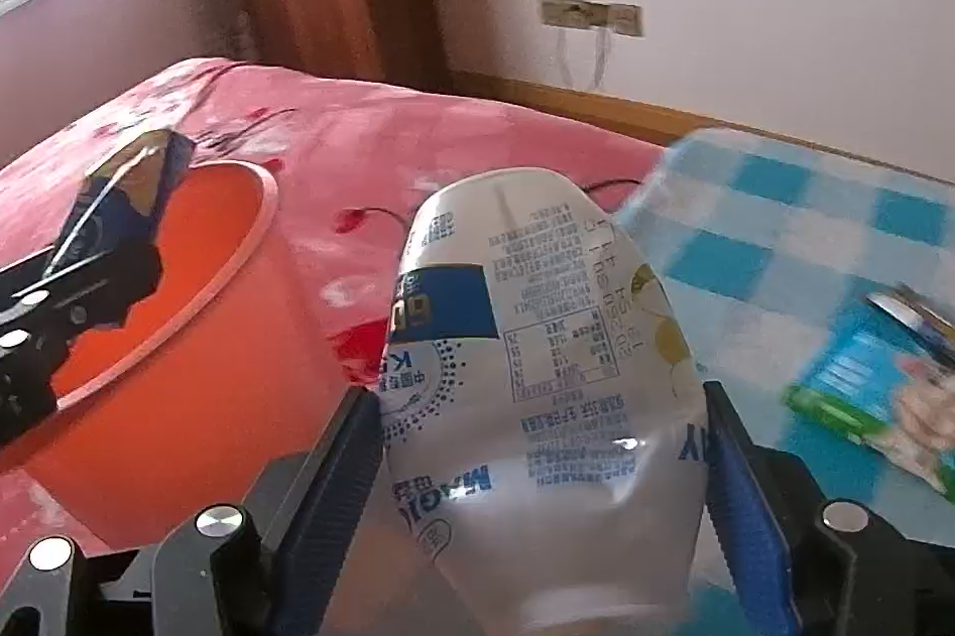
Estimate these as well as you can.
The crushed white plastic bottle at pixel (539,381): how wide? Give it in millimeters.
58 millimeters.
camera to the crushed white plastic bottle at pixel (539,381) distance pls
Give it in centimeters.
10.7 centimeters.
